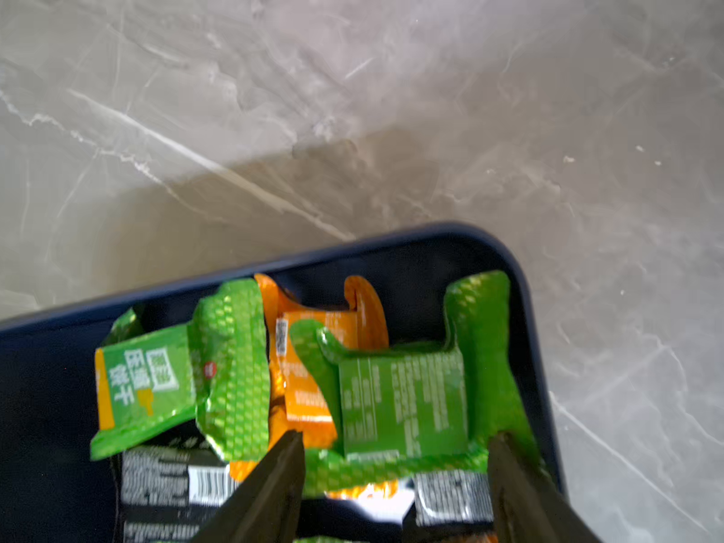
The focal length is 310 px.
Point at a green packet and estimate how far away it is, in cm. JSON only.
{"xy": [171, 376], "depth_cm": 12.0}
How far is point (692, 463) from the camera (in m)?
0.131
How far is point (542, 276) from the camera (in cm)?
13.5
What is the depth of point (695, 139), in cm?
12.9
